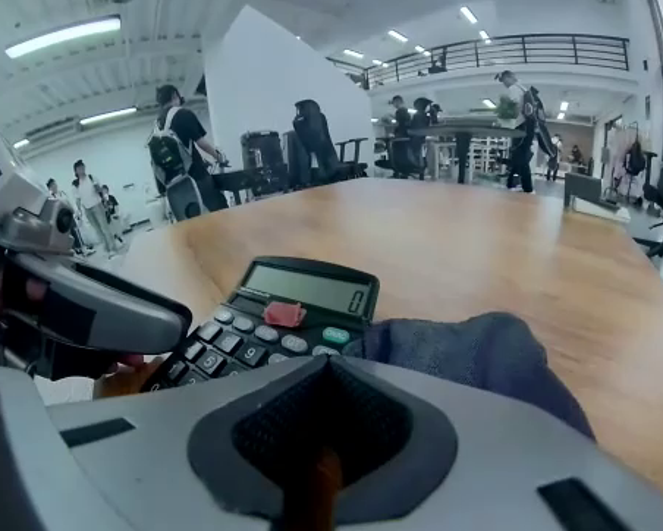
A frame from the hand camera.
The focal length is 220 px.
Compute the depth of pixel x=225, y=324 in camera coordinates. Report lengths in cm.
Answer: 14.9 centimetres.
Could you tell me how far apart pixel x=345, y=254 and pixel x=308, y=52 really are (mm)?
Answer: 5017 millimetres.
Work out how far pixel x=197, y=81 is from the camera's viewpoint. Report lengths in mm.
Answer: 2899 millimetres.
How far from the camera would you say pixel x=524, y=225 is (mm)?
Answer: 339 millimetres.
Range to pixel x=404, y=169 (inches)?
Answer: 95.3 inches.
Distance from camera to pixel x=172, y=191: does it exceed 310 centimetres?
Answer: Nope.
